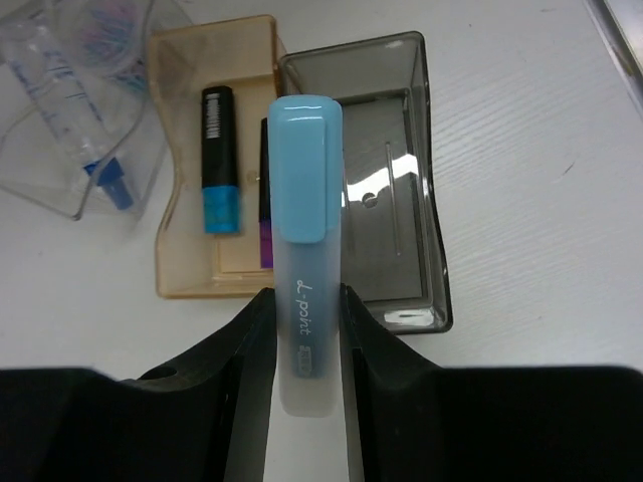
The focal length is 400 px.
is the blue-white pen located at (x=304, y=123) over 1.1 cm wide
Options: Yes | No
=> Yes
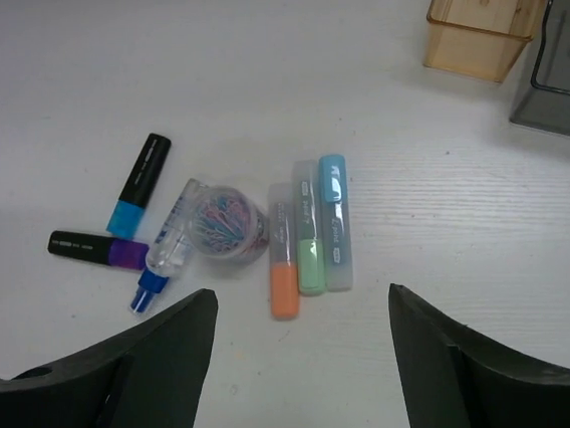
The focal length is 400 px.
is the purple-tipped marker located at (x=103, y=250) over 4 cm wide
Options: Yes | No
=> No
